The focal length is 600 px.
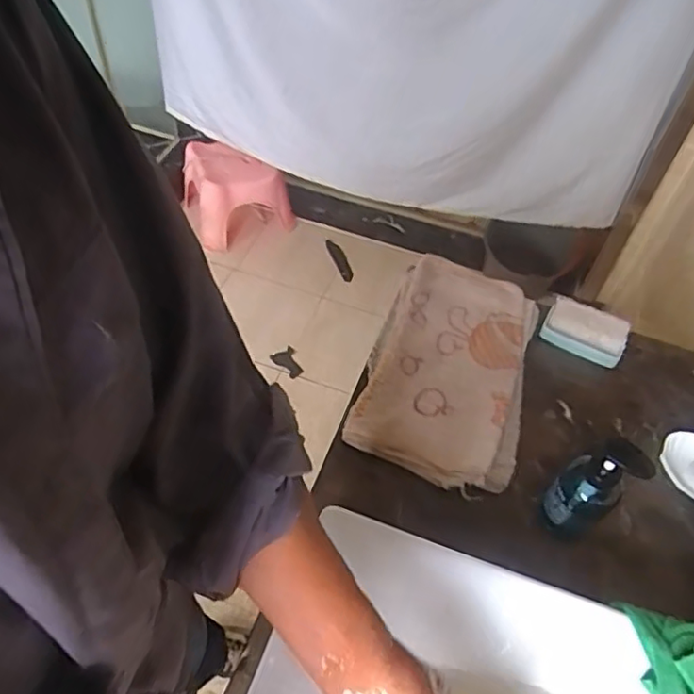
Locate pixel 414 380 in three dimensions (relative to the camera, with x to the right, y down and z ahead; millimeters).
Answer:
(96, 48, 863)

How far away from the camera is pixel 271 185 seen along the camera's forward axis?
2.402 m

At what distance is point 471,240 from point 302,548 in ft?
7.638

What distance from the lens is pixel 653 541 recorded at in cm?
78.8

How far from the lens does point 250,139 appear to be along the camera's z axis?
7.035 ft

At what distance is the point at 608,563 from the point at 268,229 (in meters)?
1.966

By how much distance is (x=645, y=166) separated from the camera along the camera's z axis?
2240 mm

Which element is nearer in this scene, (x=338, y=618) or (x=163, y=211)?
(x=163, y=211)

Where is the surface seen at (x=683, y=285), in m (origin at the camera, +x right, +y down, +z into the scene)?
(1.002, -0.184, 1.801)

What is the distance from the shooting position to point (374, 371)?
89.3 centimetres

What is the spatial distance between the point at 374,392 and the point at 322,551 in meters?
0.409

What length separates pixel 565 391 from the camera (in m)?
0.920

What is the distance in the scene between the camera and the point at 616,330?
0.959 metres

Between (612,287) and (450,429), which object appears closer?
(450,429)

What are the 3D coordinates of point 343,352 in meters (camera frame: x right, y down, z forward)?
(-0.012, 0.019, 2.159)

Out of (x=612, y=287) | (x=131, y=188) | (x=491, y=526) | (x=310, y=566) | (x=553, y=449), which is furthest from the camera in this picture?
(x=612, y=287)

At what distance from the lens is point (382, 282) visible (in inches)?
88.20

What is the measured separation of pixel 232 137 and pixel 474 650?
197.4 centimetres

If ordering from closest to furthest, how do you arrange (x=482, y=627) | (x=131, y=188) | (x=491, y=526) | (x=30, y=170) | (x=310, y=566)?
(x=30, y=170), (x=131, y=188), (x=310, y=566), (x=482, y=627), (x=491, y=526)

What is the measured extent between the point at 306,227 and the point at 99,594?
2.309 meters

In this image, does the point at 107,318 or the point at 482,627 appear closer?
the point at 107,318

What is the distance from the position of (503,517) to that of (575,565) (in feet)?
0.324

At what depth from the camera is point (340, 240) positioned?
242.4cm
